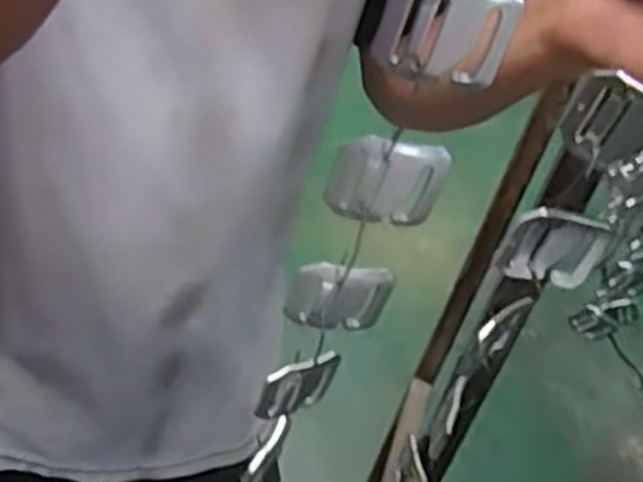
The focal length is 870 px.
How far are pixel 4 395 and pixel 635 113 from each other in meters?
0.445

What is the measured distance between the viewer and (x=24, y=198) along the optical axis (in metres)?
0.497

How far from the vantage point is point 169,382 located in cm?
63.4

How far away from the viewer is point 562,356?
1994mm

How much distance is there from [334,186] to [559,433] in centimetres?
175.8

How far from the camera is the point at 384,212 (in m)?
0.338

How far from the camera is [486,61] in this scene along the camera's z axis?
293 millimetres

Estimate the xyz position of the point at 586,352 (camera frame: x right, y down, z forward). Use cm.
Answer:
(54.5, 23.0, 195.7)

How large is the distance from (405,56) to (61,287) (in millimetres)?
335

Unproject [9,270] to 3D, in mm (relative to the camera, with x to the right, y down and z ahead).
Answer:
(-197, 19, 525)

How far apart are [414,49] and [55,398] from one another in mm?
421

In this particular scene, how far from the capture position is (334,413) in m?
1.475

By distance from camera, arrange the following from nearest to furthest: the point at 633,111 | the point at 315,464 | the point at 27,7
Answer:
the point at 27,7 → the point at 633,111 → the point at 315,464

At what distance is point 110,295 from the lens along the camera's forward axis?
0.559 metres

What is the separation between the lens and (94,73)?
477mm

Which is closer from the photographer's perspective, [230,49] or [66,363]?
[230,49]

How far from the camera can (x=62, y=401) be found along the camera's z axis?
60.5 centimetres

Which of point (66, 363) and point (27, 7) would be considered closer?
point (27, 7)

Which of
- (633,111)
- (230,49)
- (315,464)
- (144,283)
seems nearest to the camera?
(633,111)

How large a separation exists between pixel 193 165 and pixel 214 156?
1.4 cm

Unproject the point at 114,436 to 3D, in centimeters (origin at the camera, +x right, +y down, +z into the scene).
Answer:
(-15.6, 14.7, 64.4)

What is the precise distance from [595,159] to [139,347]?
0.350 metres
